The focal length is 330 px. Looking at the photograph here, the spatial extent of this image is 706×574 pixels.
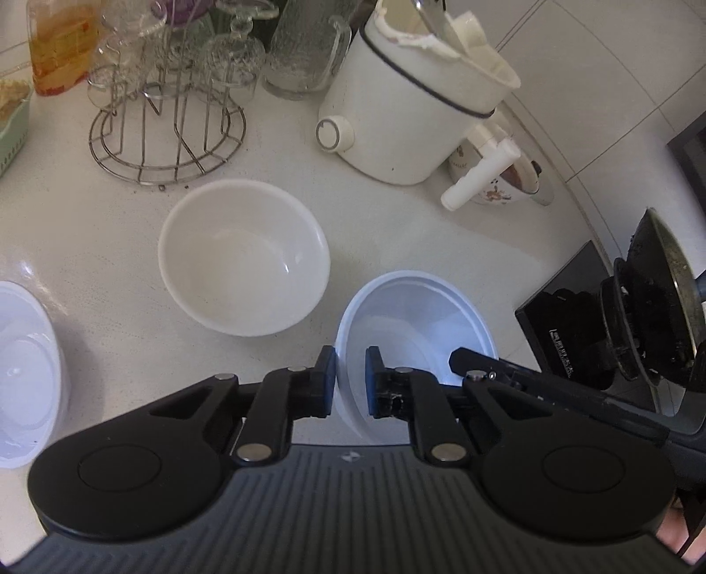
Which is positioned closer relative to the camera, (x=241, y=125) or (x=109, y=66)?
(x=109, y=66)

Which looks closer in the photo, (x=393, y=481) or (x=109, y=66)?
(x=393, y=481)

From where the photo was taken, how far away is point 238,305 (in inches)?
9.50

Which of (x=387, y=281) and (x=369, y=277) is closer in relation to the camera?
(x=387, y=281)

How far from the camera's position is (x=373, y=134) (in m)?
0.312

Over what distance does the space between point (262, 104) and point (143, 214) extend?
0.202m

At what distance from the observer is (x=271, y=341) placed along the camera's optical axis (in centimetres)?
24.2

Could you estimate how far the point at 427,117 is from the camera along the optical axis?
0.279 meters

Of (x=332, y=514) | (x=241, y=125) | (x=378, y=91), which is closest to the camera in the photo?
(x=332, y=514)

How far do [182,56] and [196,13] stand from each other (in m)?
0.051

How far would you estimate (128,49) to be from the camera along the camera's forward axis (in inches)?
7.17

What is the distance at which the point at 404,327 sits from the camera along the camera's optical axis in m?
0.216

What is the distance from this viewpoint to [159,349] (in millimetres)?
201

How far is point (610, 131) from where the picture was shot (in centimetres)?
55.6

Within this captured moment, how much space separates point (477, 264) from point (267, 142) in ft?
0.924

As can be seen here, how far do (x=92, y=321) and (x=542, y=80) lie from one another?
100.0 cm

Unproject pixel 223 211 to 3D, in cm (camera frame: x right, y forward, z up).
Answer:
(-9.9, 23.6, 5.1)

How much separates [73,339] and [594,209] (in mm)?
971

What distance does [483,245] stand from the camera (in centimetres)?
41.0

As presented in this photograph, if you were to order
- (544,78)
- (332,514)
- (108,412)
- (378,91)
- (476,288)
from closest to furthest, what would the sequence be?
1. (332,514)
2. (108,412)
3. (378,91)
4. (476,288)
5. (544,78)

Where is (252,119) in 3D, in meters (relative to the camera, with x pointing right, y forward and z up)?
(-0.112, 0.329, 0.177)

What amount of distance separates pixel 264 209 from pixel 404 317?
0.134 meters

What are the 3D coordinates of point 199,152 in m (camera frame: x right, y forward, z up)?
(-0.148, 0.280, 0.122)
